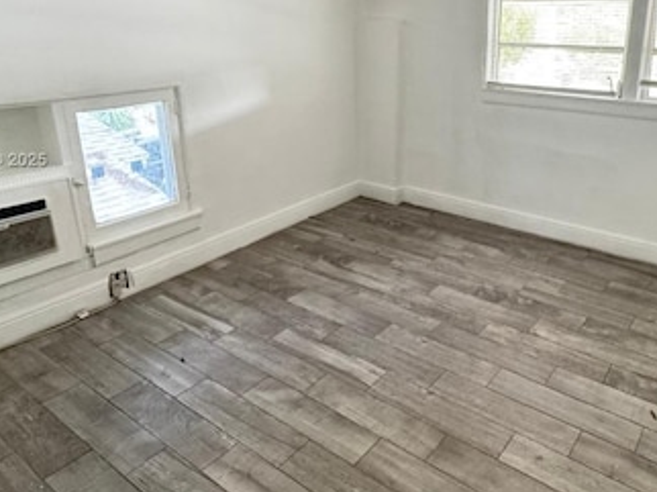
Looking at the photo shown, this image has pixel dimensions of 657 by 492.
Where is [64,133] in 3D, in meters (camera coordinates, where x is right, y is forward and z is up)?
(-1.15, 2.54, 0.55)

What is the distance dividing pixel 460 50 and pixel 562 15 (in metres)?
0.72

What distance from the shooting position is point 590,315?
93.8 inches

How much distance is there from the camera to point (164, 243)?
10.1 ft

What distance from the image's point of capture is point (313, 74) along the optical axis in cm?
349

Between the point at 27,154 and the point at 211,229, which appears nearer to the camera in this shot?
the point at 27,154

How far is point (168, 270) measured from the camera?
3107 mm

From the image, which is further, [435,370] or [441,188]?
[441,188]

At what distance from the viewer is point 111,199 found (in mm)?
2832

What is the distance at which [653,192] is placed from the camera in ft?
8.50

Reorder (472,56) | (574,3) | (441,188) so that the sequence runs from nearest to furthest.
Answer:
(574,3), (472,56), (441,188)

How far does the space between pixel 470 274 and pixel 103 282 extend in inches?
75.2

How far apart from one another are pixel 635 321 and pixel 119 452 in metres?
2.21

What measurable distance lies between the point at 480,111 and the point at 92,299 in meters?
2.47

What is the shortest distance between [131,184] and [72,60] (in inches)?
27.9

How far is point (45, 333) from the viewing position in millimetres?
2734

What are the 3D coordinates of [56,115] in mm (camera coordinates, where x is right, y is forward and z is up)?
(-1170, 2492, 622)

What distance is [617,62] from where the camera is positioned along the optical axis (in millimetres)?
2520

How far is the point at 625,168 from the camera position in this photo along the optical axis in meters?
2.65

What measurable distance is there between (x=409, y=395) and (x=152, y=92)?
197 cm

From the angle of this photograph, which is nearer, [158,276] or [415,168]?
[158,276]

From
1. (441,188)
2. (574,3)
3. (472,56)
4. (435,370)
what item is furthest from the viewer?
(441,188)

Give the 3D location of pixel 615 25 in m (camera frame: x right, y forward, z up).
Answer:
(1.66, 2.45, 1.28)
